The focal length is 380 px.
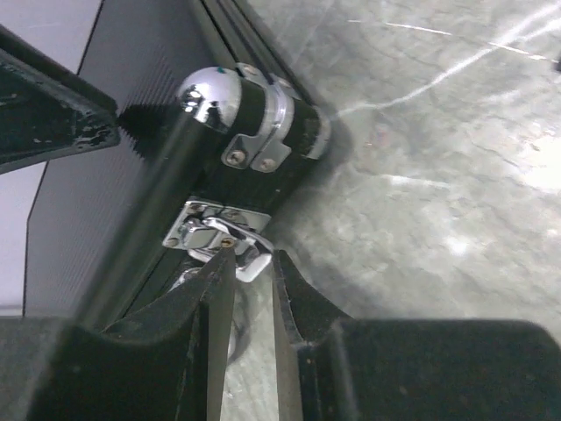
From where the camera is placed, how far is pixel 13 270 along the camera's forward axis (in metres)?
0.558

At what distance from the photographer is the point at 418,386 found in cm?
3.1

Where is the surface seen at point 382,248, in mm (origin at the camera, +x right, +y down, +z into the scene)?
(37, 14, 138)

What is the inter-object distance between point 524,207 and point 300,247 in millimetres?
88

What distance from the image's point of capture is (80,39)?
36.7 cm

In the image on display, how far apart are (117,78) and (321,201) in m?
0.124

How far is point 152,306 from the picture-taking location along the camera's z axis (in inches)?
3.50

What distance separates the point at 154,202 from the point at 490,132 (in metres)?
0.115

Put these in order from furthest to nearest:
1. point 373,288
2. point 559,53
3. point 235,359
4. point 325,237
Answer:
point 235,359 → point 325,237 → point 373,288 → point 559,53

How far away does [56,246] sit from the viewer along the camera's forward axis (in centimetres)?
24.6

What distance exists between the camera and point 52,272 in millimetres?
245

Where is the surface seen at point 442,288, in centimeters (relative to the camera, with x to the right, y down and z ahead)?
(5.0, 2.4, 12.0)

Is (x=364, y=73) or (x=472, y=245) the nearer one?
(x=472, y=245)

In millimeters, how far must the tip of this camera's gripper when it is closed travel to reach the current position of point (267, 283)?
37

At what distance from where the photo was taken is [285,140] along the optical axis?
13.8 cm

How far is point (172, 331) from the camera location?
0.070 metres

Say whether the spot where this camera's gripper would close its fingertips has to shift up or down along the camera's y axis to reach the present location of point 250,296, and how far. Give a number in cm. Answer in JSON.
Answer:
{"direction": "down", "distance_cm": 2.5}

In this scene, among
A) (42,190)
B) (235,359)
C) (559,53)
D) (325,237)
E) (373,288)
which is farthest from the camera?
(42,190)

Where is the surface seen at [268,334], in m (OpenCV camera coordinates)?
(-0.006, 0.058, 0.177)

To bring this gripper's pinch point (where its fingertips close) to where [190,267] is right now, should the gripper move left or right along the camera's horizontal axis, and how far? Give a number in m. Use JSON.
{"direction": "left", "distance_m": 0.030}

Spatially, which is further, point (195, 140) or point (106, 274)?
point (106, 274)

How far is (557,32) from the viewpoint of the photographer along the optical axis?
0.350 feet

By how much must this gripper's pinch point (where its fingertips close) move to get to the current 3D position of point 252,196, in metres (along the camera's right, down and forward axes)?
(0.000, -0.023, 0.005)

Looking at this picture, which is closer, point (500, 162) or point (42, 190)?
point (500, 162)

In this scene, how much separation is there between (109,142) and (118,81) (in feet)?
0.165

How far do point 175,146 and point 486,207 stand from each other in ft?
0.327

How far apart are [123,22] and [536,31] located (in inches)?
7.54
